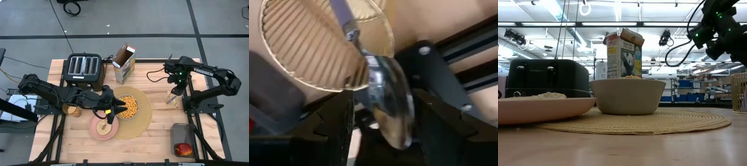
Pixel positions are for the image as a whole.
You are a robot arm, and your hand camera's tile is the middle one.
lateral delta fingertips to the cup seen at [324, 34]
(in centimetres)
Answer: 5.9 left
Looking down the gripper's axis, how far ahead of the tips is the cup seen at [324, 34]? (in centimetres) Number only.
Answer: 13.7
